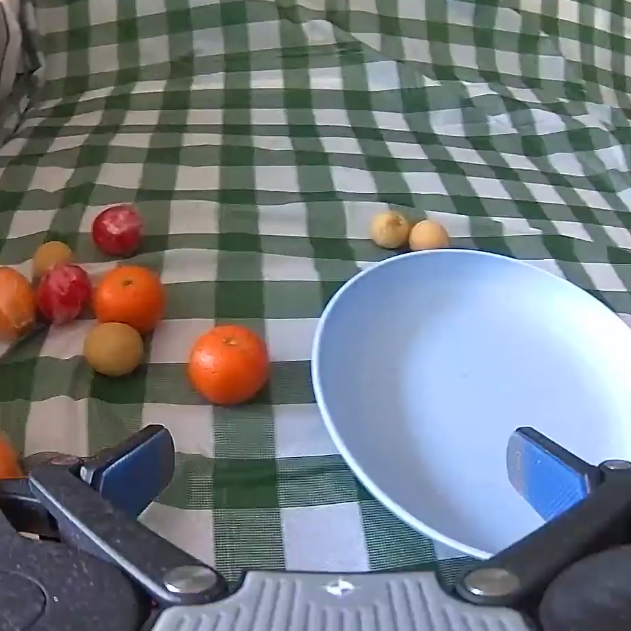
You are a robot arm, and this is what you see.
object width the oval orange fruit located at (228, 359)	37 mm
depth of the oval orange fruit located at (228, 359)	225 mm
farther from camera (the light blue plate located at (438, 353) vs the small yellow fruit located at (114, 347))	The light blue plate
